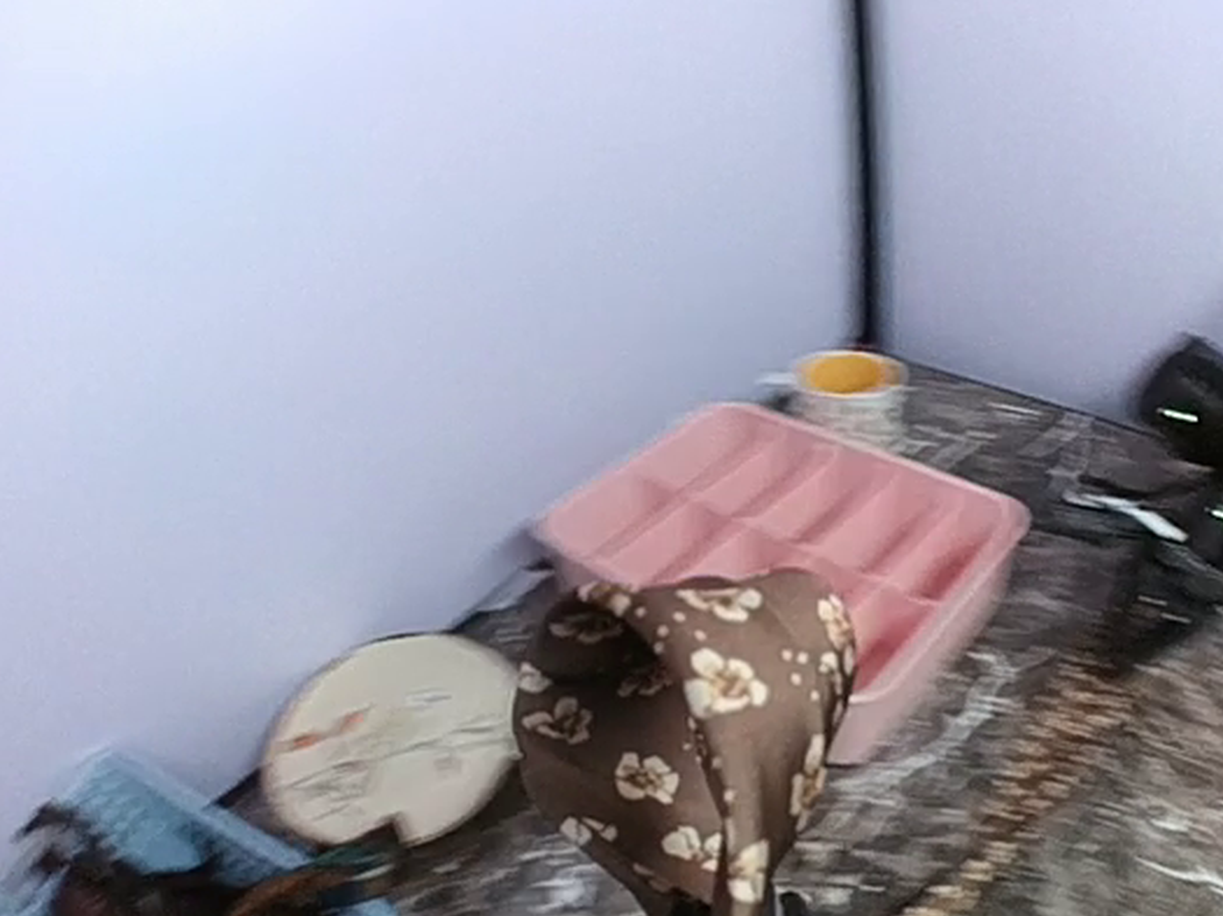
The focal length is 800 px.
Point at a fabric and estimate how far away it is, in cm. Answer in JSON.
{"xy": [711, 754], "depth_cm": 8.8}
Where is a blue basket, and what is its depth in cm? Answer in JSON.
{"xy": [143, 812], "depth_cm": 43.4}
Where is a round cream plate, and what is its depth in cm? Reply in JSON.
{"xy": [397, 733], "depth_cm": 53.9}
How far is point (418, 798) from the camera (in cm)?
49.1
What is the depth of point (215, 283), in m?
0.43
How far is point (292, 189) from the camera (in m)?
0.45
